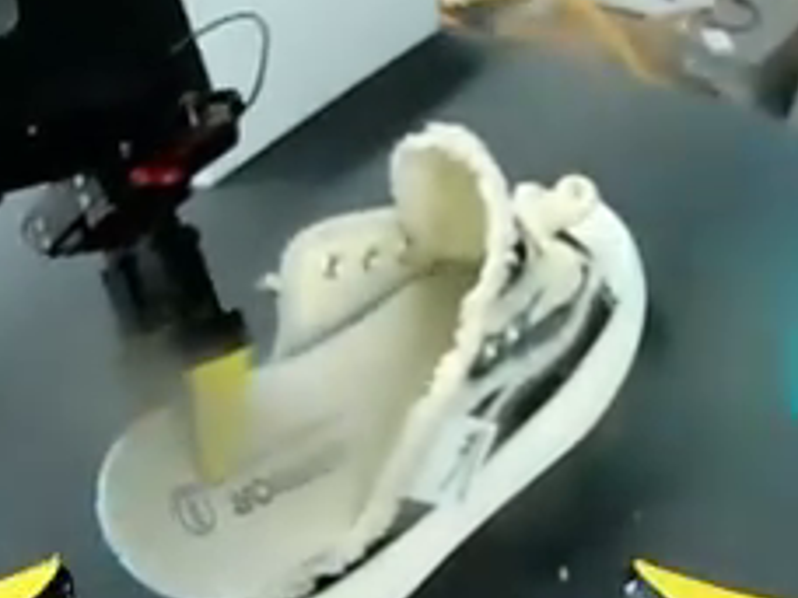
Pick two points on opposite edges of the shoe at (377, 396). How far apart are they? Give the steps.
Physical size ≈ 12.1 cm
Opposite edges: (273, 282), (485, 515)
Size in the image = √((485 − 273)² + (515 − 282)²) = 315 px
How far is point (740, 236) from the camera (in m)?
0.400
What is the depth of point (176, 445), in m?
0.229
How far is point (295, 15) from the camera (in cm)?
49.9
